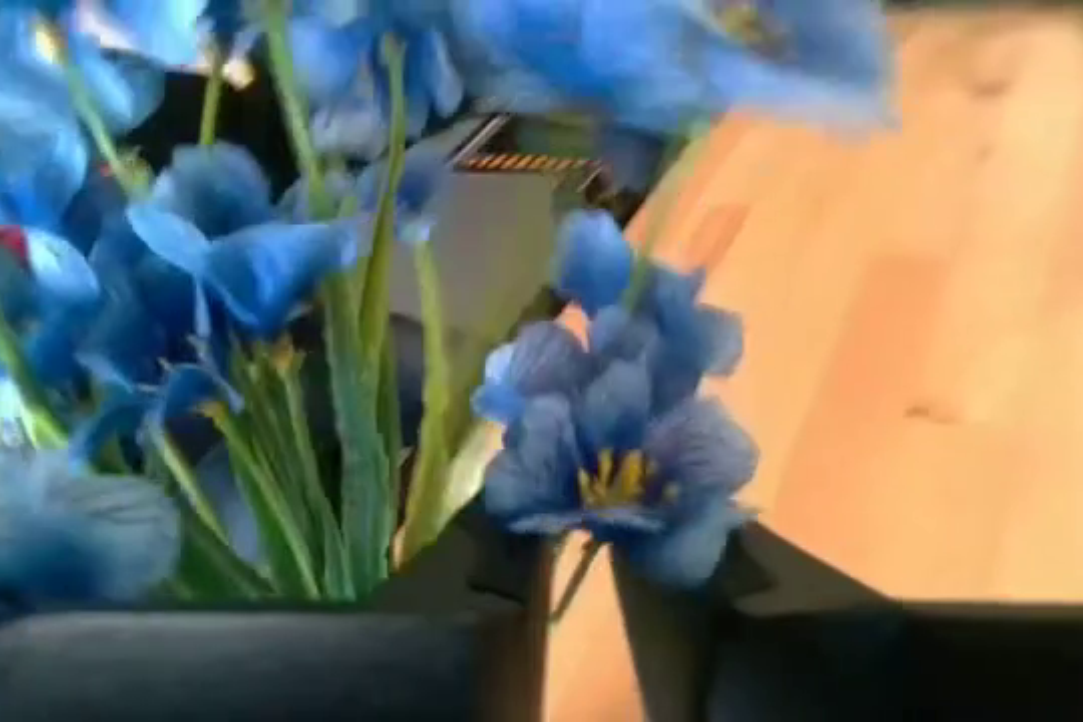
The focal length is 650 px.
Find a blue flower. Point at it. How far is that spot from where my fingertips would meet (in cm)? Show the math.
Where the fingertips would meet: at (576, 467), depth ≈ 10.9 cm
Blue flower: at (618, 470), depth ≈ 7.6 cm
Ahead = object depth - fingertip depth = 7.6 - 10.9 = -3.3 cm
Right of the fingertips ≈ 0.2 cm
Down from the fingertips ≈ -0.5 cm
Total distance = √(ahead² + right² + down²) = √((-3.3)² + 0.2² + (-0.5)²) = 3.3 cm
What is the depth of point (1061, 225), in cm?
40.1
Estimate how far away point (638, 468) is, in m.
0.08
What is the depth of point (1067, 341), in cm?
34.5
